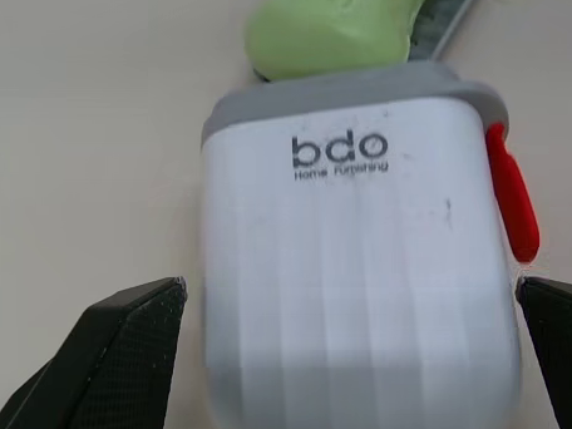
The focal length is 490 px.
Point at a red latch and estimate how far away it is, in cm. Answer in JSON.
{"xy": [516, 207], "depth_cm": 11.1}
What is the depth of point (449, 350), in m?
0.086
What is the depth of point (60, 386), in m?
0.061
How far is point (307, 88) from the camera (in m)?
0.113
